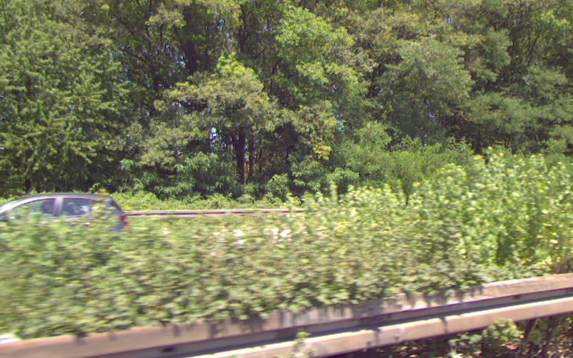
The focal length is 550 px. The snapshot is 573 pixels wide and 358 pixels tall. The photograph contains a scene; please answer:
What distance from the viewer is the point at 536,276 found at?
4.16 metres

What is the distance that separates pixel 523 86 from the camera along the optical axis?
50.0 meters

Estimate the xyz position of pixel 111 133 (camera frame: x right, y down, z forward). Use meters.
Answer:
(-9.36, -2.33, 29.45)

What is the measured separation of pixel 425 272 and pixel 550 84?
2015 inches

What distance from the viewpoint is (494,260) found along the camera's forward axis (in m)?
4.61

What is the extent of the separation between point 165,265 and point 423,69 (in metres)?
34.0

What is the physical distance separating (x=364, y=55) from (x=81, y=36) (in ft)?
55.9

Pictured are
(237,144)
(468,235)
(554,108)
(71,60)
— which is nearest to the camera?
(468,235)

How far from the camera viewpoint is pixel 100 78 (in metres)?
28.8

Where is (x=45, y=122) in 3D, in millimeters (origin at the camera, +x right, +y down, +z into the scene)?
(-12981, -2898, 29588)

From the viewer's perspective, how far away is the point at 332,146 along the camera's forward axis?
117ft

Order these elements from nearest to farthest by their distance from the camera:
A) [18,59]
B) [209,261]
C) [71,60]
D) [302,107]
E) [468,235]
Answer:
[209,261] < [468,235] < [18,59] < [71,60] < [302,107]

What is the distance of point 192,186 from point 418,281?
27.9m

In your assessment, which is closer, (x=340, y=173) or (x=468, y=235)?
(x=468, y=235)

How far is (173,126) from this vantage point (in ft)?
92.3

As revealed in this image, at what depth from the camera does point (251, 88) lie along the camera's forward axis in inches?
1146

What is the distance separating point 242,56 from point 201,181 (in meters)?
9.73

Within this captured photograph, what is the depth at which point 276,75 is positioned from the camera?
33.0 meters

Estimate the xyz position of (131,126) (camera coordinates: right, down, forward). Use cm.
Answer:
(-853, -274, 3024)

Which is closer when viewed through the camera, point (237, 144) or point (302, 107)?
point (302, 107)

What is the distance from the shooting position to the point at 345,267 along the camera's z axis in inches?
136

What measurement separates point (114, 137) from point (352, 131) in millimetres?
15712

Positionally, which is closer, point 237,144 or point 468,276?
point 468,276
